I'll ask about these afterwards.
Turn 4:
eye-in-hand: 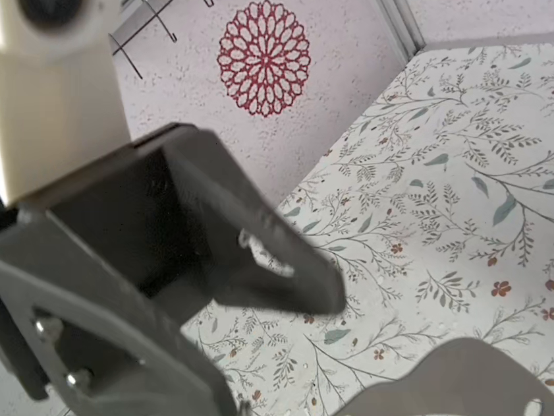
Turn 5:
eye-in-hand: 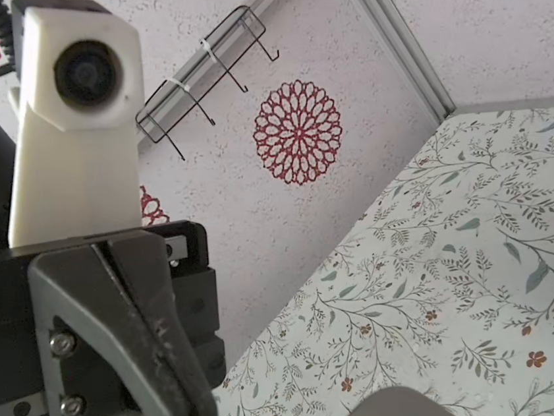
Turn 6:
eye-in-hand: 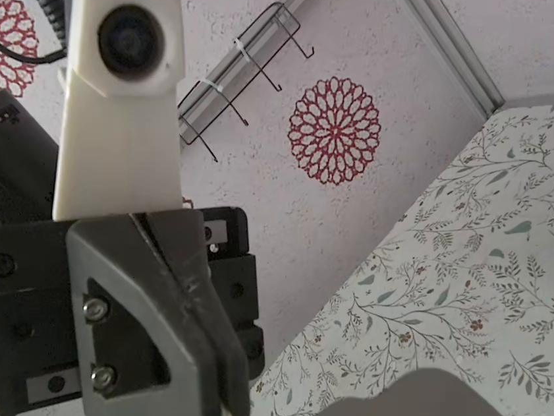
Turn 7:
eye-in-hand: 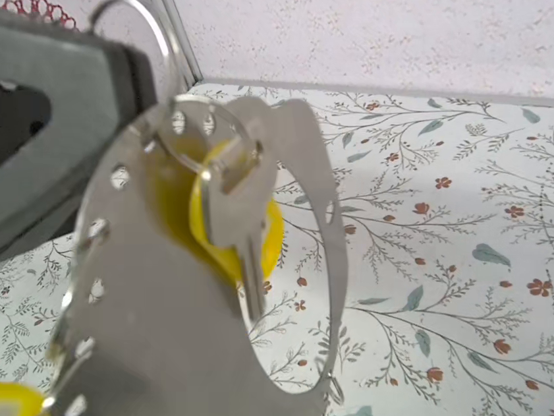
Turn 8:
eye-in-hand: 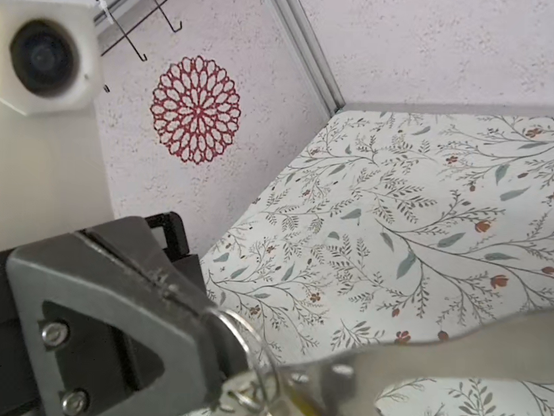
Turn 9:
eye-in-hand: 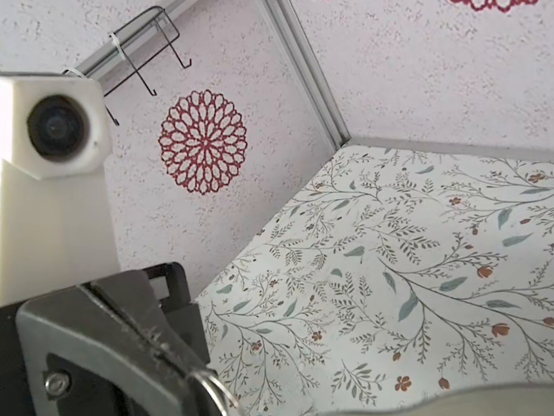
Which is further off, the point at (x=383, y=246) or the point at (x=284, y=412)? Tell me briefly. Looks like the point at (x=383, y=246).
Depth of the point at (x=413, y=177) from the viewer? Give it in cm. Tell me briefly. I'd say 68.5 cm.
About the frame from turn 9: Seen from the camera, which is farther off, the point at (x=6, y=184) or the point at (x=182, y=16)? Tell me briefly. That would be the point at (x=182, y=16).
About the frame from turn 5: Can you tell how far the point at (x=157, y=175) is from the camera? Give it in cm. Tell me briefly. Roughly 71.2 cm from the viewpoint.
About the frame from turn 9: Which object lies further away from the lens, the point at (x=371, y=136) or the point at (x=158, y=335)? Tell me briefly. the point at (x=371, y=136)
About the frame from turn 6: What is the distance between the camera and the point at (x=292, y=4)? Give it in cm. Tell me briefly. 70.1 cm or so.
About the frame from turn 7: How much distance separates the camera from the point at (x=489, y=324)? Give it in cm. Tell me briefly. 35.4 cm from the camera.
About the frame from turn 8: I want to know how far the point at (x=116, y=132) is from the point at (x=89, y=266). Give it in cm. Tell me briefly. About 62.4 cm, straight-line.
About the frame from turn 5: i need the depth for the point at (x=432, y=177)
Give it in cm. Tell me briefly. That's 72.6 cm.
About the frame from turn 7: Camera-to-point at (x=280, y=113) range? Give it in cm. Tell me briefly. Approximately 12.3 cm.
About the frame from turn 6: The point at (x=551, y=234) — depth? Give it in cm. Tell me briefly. Around 51.2 cm.
